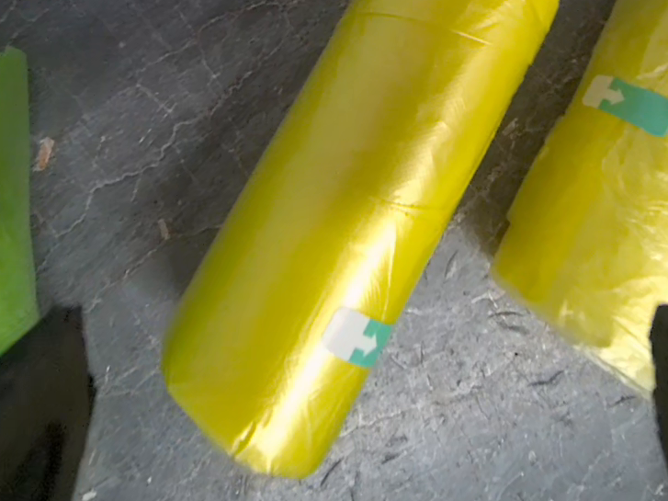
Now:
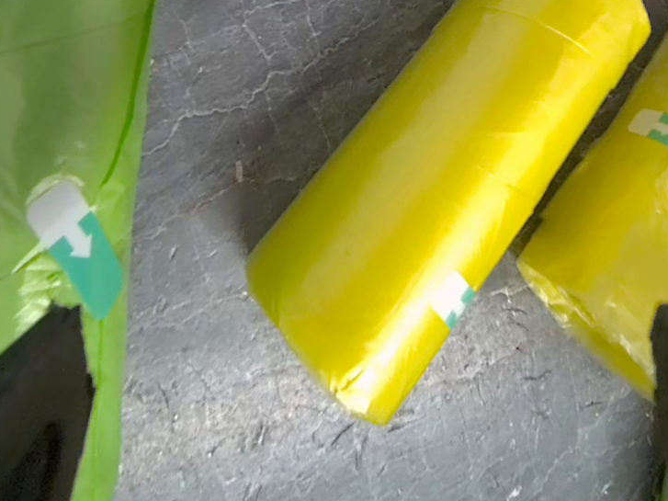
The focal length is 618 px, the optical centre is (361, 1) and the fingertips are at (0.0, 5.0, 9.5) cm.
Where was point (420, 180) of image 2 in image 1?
[304, 218]
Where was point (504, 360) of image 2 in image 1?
[503, 369]
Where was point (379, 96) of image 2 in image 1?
[277, 131]
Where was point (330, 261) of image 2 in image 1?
[221, 320]
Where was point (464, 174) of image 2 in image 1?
[350, 204]
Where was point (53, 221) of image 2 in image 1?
out of view
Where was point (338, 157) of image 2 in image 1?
[237, 207]
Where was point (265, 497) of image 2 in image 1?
out of view
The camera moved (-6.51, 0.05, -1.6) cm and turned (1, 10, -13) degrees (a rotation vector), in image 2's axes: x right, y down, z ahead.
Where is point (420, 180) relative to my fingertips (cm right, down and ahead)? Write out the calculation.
Same point in image 1: (304, 218)
Lens distortion: small
With the camera's turn undone = (304, 218) rotated by (-1, -10, 13) degrees = (141, 207)
Disparity in x = 141 - 420 = -279 px
Pixels from centre = 141 - 361 = -220 px
Depth = (focal length * move right - pixels from centre * move ahead) / disparity = (618 * (-6.51) - (-220) * (-1.6)) / (-279) = (-4023.18 - 352) / (-279) = -4375.18 / (-279) = 15.7 cm
Right of the camera: about 1.5 cm
Down from the camera: about 4.3 cm
From the fingertips = (right, down, depth) - fingertips = (1.5, 4.3, 15.7) - (0.0, 5.0, 9.5) = (1.5, -0.7, 6.2) cm
Between the fingers? no
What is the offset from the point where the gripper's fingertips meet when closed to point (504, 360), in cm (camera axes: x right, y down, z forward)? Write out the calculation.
Same point in image 1: (503, 369)
Lens distortion: small
With the camera's turn undone = (503, 369) rotated by (-1, -10, 13) degrees = (308, 389)
Disparity in x = 308 - 504 = -196 px
Pixels from centre = 308 - 361 = -53 px
Depth = (focal length * move right - pixels from centre * move ahead) / disparity = (618 * (-6.51) - (-53) * (-1.6)) / (-196) = (-4023.18 - 84.8) / (-196) = -4107.98 / (-196) = 21.0 cm
Right of the camera: about 4.9 cm
Down from the camera: about 11.5 cm
From the fingertips = (right, down, depth) - fingertips = (4.9, 11.5, 21.0) - (0.0, 5.0, 9.5) = (4.9, 6.5, 11.5) cm
Between the fingers? no
